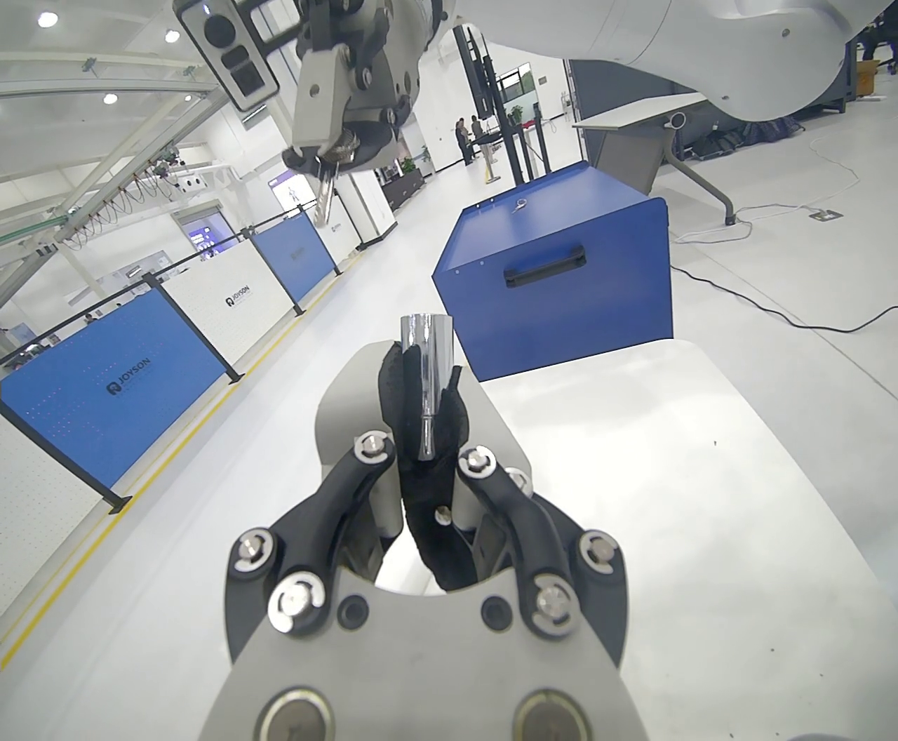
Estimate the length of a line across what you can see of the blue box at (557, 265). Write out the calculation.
Actual span ≈ 40.8 cm
Edges: (439, 293), (668, 240)
Span in the image = √((668 - 439)² + (293 - 240)²) = 235 px
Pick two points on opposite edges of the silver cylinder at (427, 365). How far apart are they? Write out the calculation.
Actual span ≈ 5.0 cm
Edges: (427, 314), (427, 459)
Span in the image = 459 - 314 = 145 px
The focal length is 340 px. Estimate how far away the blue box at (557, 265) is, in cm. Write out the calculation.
Distance = focal length × actual span / span in the image = 340 × 40.8 / 235 = 59.0 cm
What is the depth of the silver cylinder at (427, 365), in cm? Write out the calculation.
Distance = focal length × actual span / span in the image = 340 × 5.0 / 145 = 11.7 cm
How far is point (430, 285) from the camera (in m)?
3.17
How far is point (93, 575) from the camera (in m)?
1.73
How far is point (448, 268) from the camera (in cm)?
64.8
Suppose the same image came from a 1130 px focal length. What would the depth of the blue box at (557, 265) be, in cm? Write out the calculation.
Distance = focal length × actual span / span in the image = 1130 × 40.8 / 235 = 196.2 cm
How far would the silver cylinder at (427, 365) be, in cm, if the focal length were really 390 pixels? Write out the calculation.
Distance = focal length × actual span / span in the image = 390 × 5.0 / 145 = 13.4 cm
